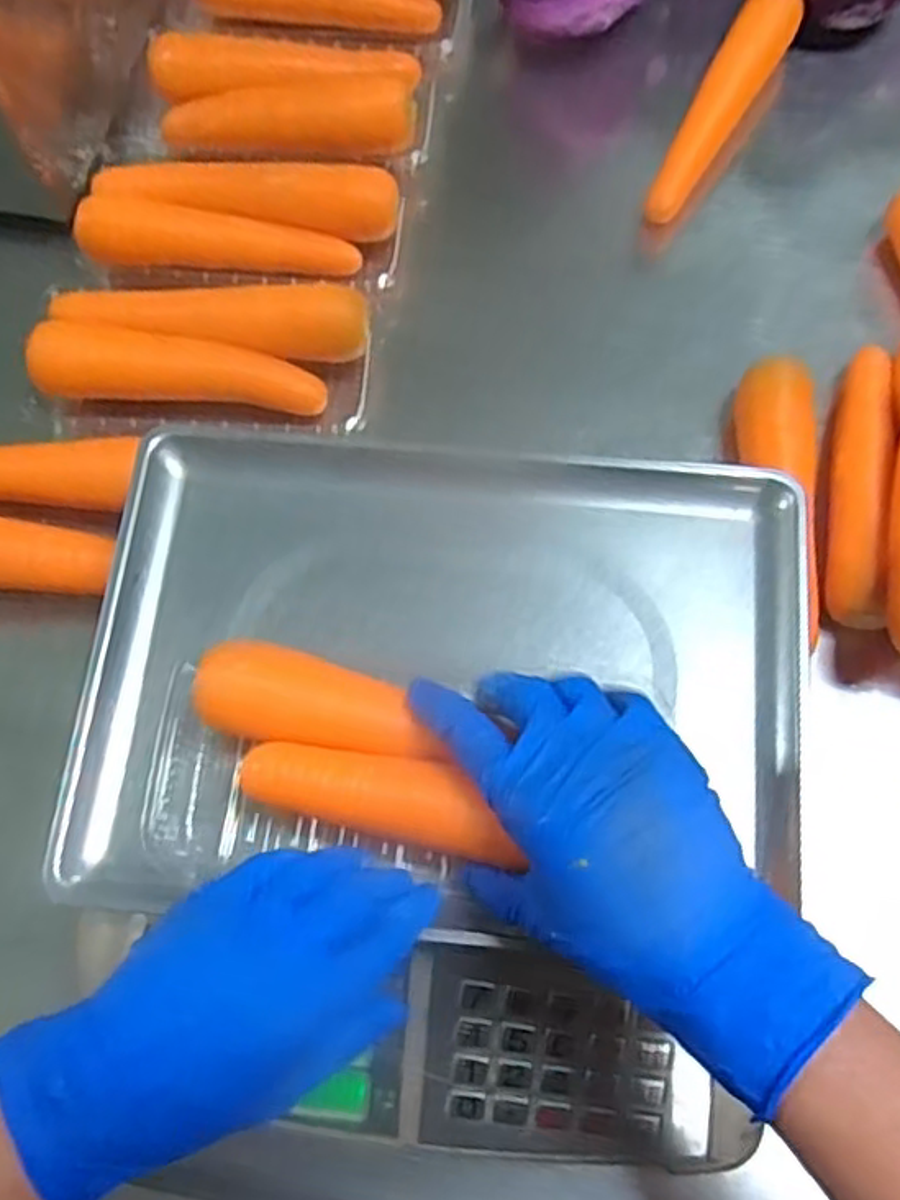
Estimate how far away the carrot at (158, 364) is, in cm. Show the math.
Opposite edges: (25, 357), (325, 385)
Actual size ~ 19.1 cm
Apparent size = sqrt((325 - 25)**2 + (385 - 357)**2) = 301 px
Focal length ~ 920 px
Depth = focal length * actual size / apparent size = 920 * 19.1 / 301 = 58.4 cm
